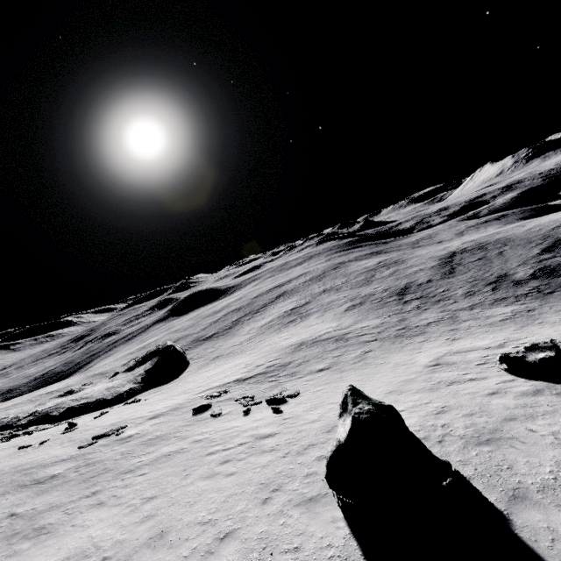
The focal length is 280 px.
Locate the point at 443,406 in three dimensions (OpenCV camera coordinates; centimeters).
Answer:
(687, 531, 1184)

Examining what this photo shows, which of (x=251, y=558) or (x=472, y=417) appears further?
(x=472, y=417)

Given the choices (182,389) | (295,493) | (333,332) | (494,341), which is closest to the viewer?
(295,493)

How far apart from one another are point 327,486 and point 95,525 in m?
7.68

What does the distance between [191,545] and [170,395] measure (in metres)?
22.7

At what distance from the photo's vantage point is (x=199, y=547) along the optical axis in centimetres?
717

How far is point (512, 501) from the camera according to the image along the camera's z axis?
6.39 meters

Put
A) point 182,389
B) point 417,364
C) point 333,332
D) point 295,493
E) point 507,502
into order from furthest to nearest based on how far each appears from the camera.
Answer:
point 333,332
point 182,389
point 417,364
point 295,493
point 507,502

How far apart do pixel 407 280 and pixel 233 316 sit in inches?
1910

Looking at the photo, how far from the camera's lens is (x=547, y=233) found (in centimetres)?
4416

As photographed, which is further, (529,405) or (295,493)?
(529,405)

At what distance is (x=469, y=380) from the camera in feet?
46.2

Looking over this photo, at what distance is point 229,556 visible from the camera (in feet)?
22.0

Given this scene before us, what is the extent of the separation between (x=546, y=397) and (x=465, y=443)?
499 cm

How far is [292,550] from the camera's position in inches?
254

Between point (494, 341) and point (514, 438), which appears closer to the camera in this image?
point (514, 438)

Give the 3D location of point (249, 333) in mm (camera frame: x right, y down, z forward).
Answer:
(-6209, 10582, 55969)

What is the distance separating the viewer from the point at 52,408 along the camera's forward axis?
117 ft

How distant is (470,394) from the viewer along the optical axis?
12562mm

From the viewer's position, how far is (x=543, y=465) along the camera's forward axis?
7281 mm

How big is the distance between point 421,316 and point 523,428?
75.1 feet

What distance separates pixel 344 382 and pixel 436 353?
7051 mm

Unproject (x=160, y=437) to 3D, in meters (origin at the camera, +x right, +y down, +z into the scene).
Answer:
(-6.64, 8.73, 15.57)
